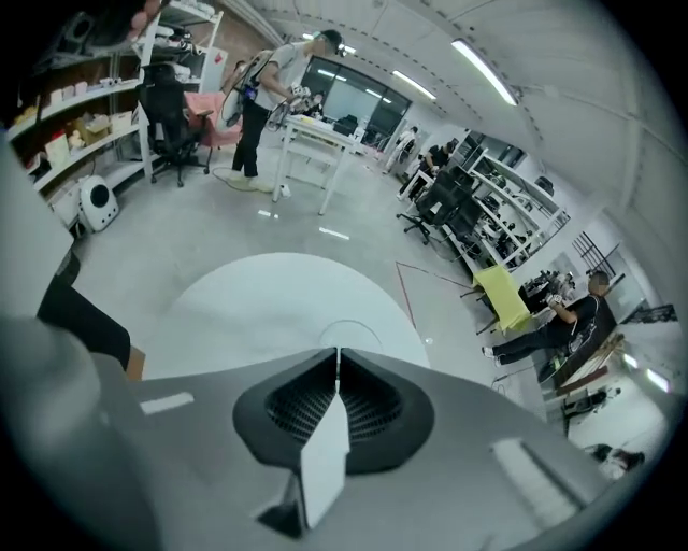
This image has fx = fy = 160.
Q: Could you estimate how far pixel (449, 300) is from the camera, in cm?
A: The depth is 181 cm.
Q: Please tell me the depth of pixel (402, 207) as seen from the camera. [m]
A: 3.10 m, roughly.
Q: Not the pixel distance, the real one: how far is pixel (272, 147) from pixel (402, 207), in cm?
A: Roughly 293 cm in a straight line.
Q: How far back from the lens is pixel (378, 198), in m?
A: About 2.83 m.
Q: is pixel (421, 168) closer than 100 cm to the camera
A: No
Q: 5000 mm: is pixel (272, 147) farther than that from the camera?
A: No
